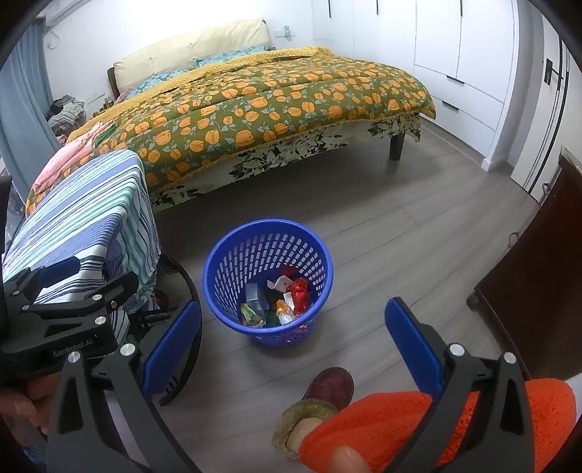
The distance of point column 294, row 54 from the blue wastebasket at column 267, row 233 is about 129 centimeters.
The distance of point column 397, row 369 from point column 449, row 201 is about 79 centimeters.
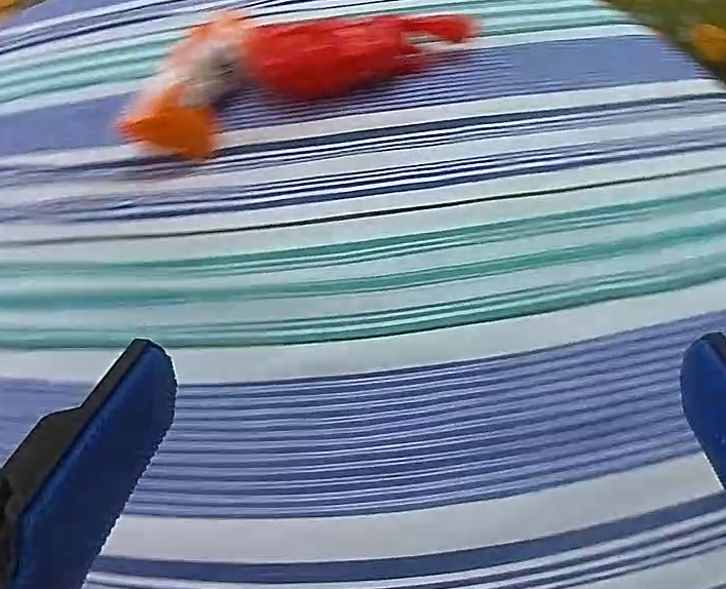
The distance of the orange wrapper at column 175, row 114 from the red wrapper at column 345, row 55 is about 9 centimeters.
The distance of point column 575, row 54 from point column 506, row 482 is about 25 centimeters.
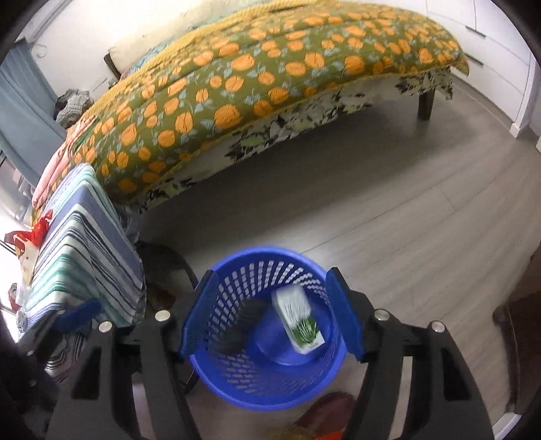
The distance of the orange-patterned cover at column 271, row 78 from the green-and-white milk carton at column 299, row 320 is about 50 centimeters.
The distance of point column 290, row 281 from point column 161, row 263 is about 51 centimeters.
